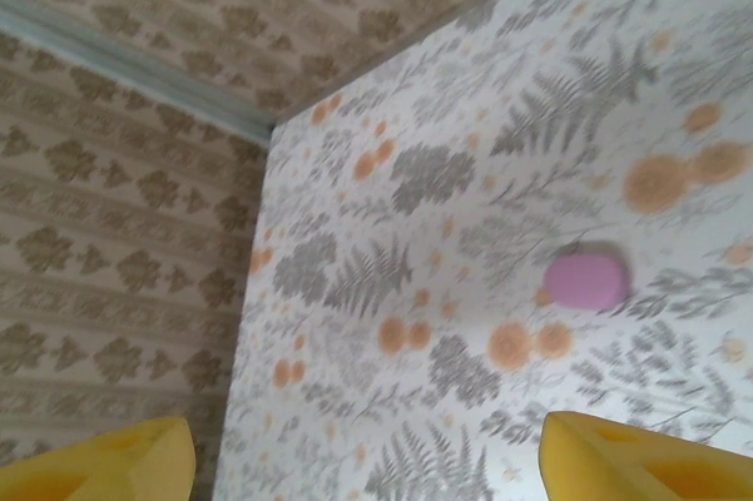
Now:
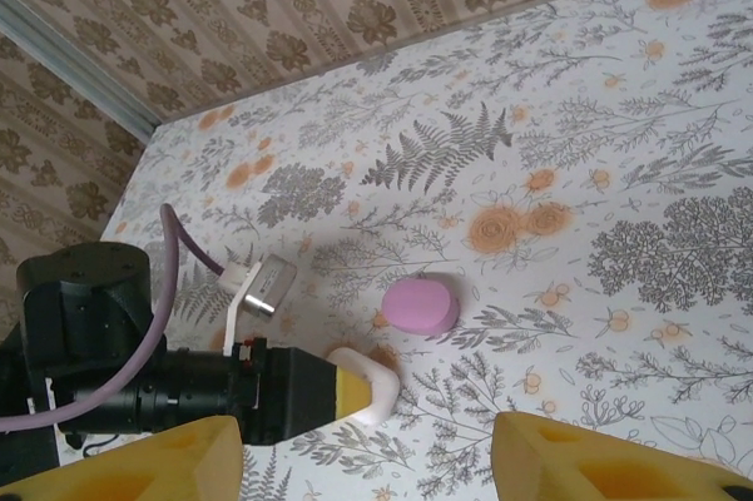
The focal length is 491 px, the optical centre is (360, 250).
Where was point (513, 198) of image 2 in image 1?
[670, 144]
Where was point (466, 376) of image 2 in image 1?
[652, 347]
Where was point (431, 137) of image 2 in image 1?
[558, 89]
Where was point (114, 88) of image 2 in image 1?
[228, 104]
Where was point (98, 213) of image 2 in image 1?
[244, 222]
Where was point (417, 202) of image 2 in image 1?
[558, 165]
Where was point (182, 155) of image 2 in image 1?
[304, 155]
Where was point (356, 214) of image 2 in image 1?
[493, 189]
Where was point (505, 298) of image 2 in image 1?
[682, 260]
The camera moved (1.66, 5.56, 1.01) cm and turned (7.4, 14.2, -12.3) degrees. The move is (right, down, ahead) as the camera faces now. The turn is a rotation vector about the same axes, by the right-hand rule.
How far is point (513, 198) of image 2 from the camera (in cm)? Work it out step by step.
Match in image 1: (670, 144)
Lens distortion: small
Corrected for the turn = (670, 144) rotated by (-7.4, -14.2, 12.3) degrees = (525, 265)
Shift in y = 265 − 198 = 67 px
Pixels from centre = 265 − 250 = 15 px
Depth = (focal length × move down − pixels from centre × move ahead) ÷ shift = (491 × 5.56 − 15 × 1.01) ÷ 67 = (2729.96 − 15.15) ÷ 67 = 2714.81 ÷ 67 = 40.5 cm
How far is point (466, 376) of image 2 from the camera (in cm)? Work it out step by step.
Match in image 1: (652, 347)
Lens distortion: small
Corrected for the turn = (652, 347) rotated by (-7.4, -14.2, 12.3) degrees = (483, 446)
Shift in y = 446 − 376 = 70 px
Pixels from centre = 446 − 250 = 196 px
Depth = (focal length × move down − pixels from centre × move ahead) ÷ shift = (491 × 5.56 − 196 × 1.01) ÷ 70 = (2729.96 − 197.96) ÷ 70 = 2532 ÷ 70 = 36.2 cm
